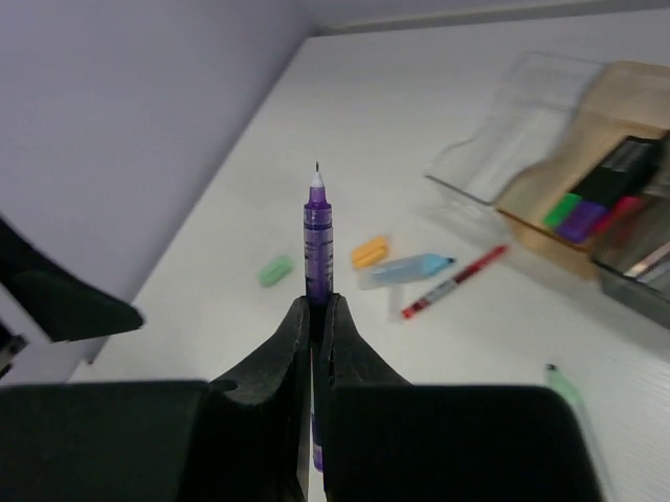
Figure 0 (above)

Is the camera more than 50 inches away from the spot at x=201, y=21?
No.

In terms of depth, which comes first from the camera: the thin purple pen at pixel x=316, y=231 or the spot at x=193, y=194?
The thin purple pen at pixel x=316, y=231.

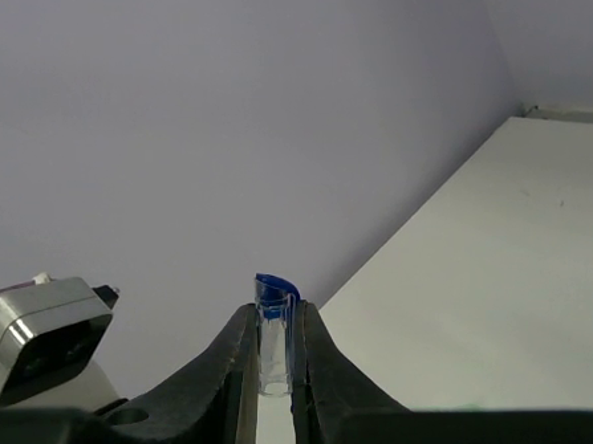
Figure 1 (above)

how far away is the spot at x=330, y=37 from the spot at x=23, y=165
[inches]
14.6 inches.

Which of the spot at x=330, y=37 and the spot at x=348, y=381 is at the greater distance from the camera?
The spot at x=330, y=37.

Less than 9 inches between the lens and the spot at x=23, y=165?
No.

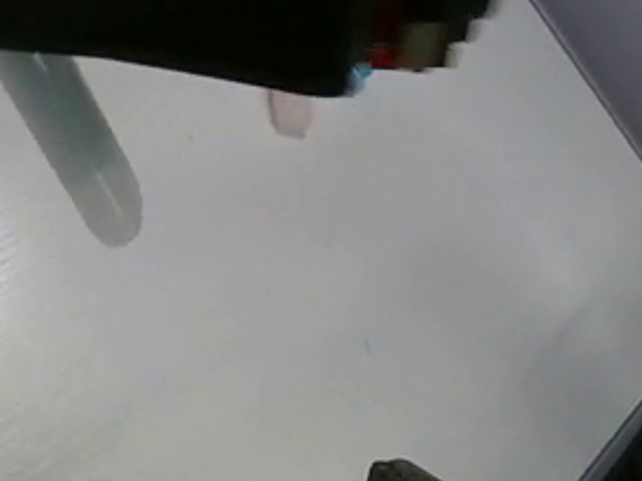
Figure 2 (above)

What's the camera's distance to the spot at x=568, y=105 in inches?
29.0 inches.

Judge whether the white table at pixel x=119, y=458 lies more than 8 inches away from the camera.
Yes.

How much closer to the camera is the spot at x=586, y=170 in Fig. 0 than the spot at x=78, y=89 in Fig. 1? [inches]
6.3 inches.

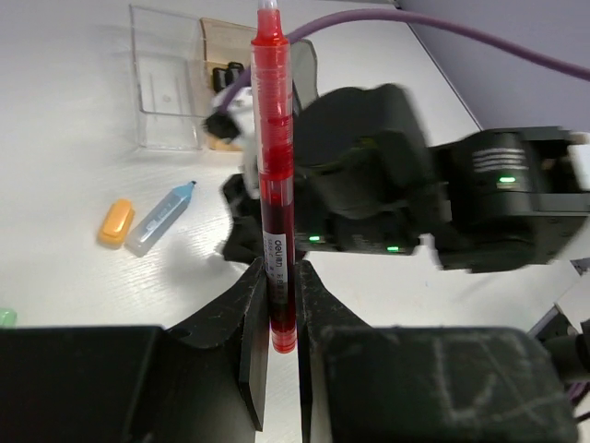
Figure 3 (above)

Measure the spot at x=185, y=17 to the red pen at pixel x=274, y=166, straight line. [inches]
21.2 inches.

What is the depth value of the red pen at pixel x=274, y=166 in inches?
3.7 inches.

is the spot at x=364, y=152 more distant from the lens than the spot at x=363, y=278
No.

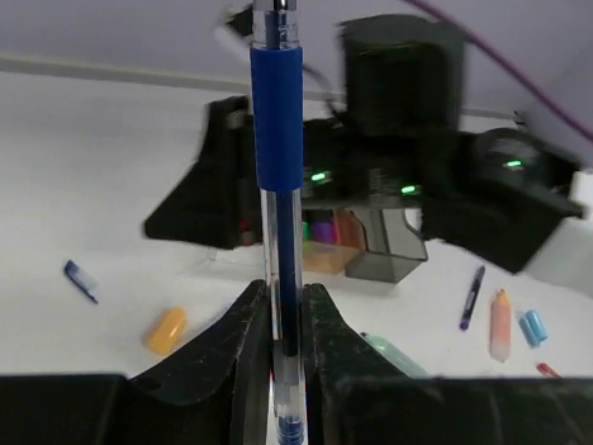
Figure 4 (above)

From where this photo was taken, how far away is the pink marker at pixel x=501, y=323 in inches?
24.5 inches.

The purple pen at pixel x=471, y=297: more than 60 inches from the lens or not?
No.

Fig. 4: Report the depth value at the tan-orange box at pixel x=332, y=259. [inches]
21.7 inches.

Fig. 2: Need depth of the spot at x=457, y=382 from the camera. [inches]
20.8 inches.

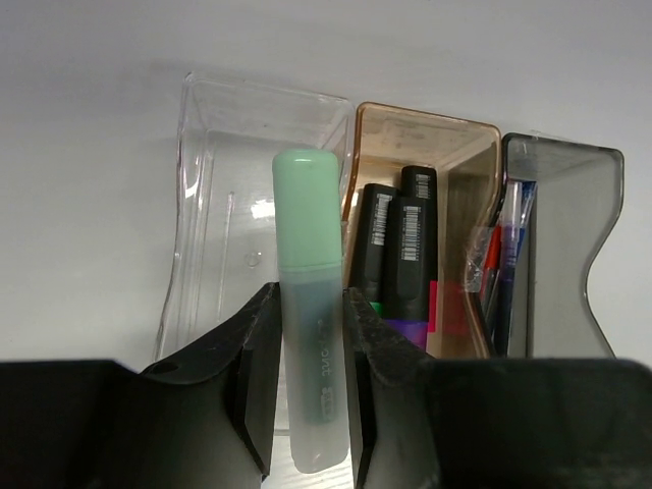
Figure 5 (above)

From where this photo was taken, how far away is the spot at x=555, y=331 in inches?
10.4 inches.

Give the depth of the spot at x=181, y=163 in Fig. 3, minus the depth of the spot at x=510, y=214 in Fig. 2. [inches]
-8.2 inches.

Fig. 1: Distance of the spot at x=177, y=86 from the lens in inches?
22.3 inches.

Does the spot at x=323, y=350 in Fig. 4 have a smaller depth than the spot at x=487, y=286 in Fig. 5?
Yes.

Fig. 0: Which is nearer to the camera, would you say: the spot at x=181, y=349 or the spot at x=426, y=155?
The spot at x=426, y=155.

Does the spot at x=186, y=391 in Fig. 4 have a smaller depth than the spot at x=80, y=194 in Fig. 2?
Yes.

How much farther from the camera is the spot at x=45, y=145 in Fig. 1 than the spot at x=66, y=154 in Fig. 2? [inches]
12.9 inches.

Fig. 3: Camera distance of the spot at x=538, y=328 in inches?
22.3 inches.

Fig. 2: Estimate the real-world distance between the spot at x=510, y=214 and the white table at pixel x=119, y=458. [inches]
13.6 inches.

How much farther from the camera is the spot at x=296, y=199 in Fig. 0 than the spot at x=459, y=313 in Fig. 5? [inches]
13.4 inches.

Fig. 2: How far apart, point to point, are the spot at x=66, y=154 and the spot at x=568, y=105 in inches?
23.5 inches.

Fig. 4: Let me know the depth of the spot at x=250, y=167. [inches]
12.4 inches.

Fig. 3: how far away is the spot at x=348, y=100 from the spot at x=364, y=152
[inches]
1.2 inches.

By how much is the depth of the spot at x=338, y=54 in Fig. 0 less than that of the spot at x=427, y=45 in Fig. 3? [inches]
6.2 inches.

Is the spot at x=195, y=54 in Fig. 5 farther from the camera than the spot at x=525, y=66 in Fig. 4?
No.

